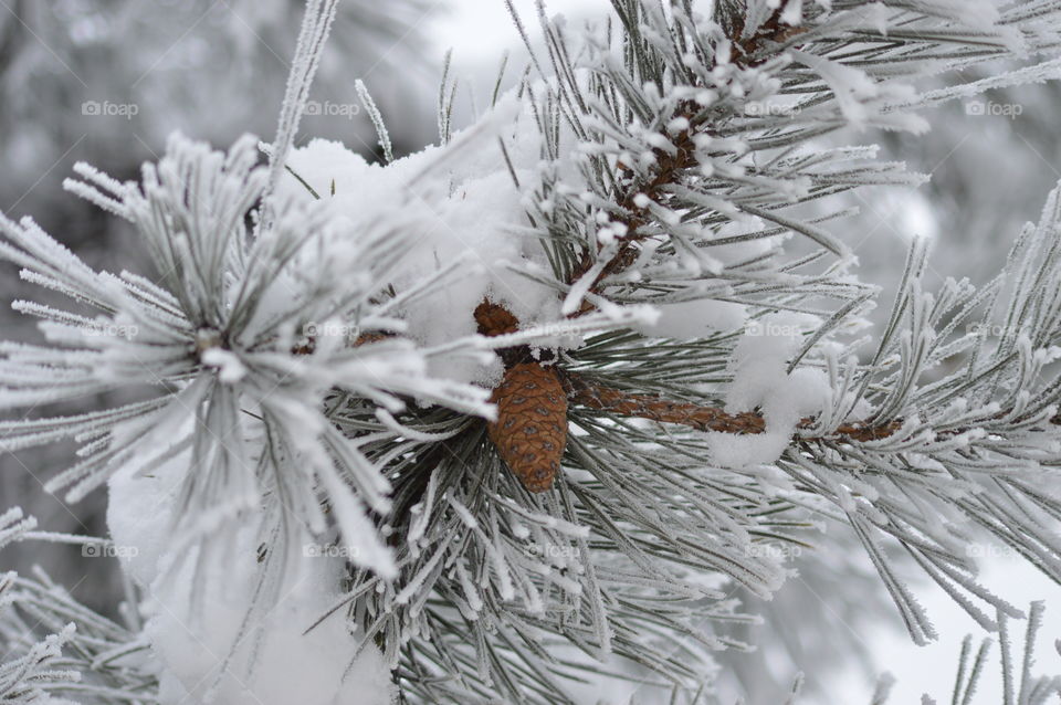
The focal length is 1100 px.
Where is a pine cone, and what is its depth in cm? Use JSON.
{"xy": [531, 423], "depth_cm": 35.5}
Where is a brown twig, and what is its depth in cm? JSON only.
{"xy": [702, 413], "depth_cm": 38.3}
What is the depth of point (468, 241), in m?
0.358
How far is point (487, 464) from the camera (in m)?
0.390
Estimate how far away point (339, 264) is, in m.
0.276
